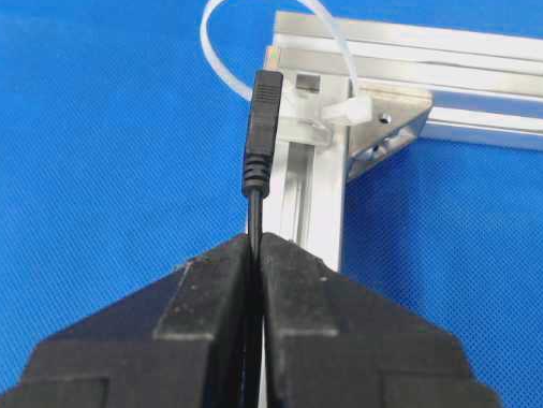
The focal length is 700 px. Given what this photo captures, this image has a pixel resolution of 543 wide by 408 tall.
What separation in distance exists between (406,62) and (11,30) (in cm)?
15.6

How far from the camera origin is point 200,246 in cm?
23.1

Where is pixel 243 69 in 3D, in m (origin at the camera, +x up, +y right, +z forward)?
(0.052, -0.011, 0.270)

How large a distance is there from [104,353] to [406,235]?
0.17m

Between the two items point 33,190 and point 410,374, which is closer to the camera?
point 410,374

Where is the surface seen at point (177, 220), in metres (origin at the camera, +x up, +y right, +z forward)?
(-0.006, -0.032, 0.236)

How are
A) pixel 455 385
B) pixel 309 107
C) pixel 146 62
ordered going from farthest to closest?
pixel 146 62 > pixel 309 107 > pixel 455 385

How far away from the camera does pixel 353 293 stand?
0.342 feet

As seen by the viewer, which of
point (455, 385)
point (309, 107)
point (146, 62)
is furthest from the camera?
point (146, 62)

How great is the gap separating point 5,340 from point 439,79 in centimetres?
16.3

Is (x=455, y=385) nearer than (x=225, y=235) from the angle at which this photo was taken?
Yes

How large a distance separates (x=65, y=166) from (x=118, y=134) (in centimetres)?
2.2

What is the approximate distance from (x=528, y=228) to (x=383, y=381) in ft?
0.60

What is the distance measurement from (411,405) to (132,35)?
236mm

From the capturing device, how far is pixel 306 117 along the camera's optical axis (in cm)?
21.9

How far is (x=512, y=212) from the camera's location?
0.24 metres

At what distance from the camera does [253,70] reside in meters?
0.27

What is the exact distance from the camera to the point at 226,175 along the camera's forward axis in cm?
24.6

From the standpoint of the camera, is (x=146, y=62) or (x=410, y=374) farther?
(x=146, y=62)

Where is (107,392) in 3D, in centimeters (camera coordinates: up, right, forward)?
(-2.0, -1.7, 7.2)

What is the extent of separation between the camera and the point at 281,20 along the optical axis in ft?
0.80

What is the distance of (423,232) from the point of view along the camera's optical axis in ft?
0.78

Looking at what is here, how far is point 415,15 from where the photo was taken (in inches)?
11.40
